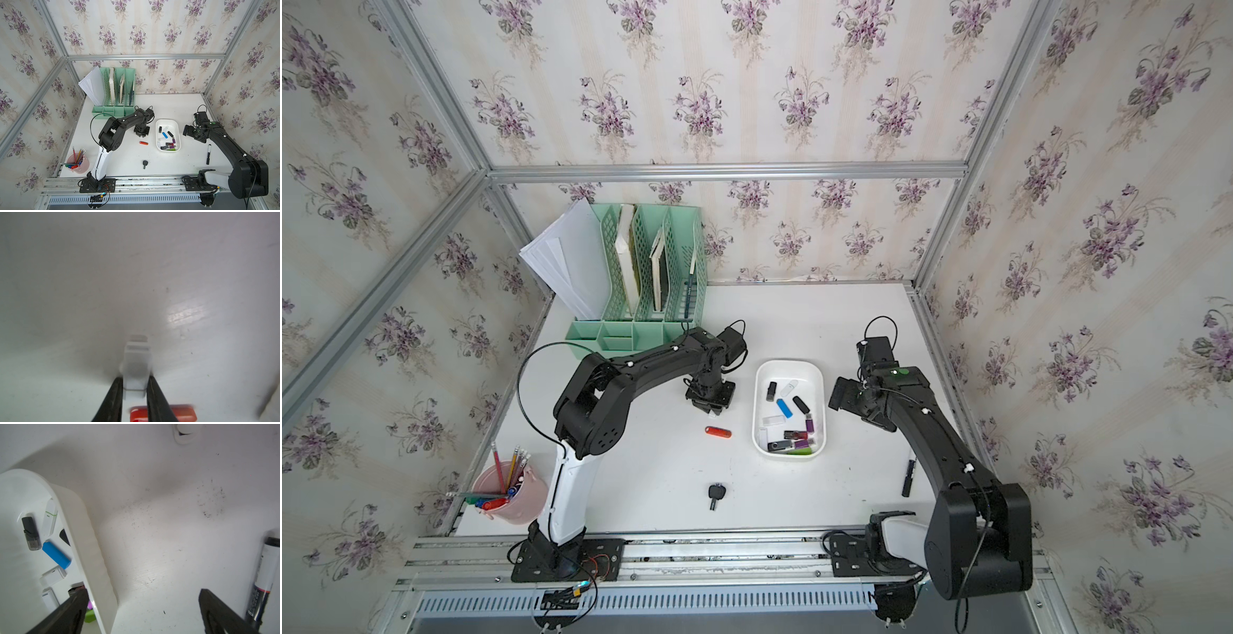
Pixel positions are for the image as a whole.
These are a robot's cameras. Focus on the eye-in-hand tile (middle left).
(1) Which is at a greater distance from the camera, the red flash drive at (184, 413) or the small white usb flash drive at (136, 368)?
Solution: the red flash drive
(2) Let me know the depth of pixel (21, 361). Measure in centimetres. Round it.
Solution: roughly 8cm
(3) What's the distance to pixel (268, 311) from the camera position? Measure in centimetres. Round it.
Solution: roughly 7cm
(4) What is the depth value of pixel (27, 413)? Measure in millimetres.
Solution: roughly 113mm
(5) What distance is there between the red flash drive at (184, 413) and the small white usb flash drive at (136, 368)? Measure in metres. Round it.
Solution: roughly 0.07m
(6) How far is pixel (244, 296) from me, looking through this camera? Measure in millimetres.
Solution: roughly 61mm
